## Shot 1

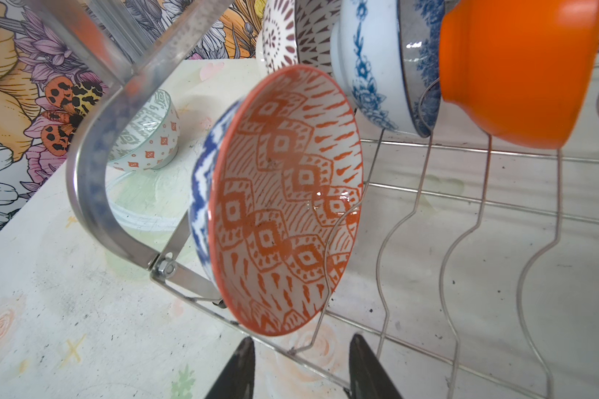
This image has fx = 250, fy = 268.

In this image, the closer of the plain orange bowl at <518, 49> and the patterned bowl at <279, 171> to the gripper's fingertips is the patterned bowl.
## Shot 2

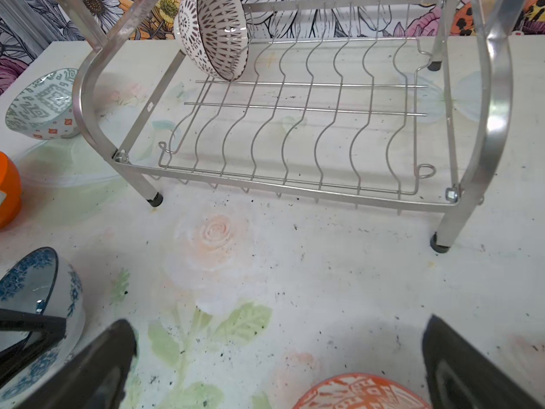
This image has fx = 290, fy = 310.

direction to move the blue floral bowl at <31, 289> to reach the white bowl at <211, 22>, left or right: right
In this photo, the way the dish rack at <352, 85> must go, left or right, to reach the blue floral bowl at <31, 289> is left.
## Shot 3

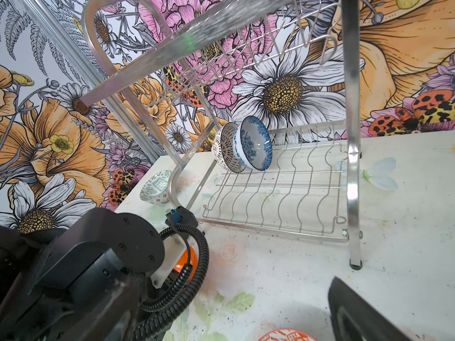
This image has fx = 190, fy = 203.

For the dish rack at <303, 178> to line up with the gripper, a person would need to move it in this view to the left.
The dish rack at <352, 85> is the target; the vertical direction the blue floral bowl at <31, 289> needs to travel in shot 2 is up.
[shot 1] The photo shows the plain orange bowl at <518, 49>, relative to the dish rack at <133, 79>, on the right.
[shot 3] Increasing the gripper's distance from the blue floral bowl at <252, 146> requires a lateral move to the left.
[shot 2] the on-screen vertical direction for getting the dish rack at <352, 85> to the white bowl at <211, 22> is up
